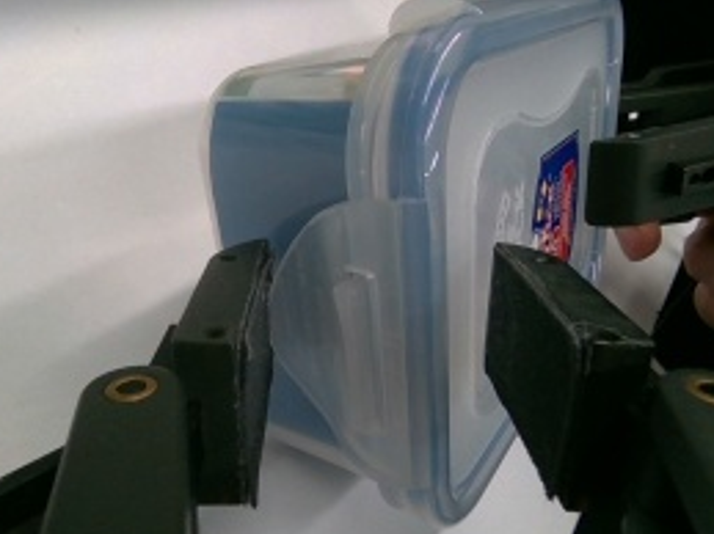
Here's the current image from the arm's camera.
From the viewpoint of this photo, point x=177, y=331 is 7.9 cm away.
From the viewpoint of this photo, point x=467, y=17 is 9.9 cm away.
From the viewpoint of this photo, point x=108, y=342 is 13.3 cm away.
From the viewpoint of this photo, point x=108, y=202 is 15.3 cm away.
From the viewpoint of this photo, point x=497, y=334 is 10.3 cm away.
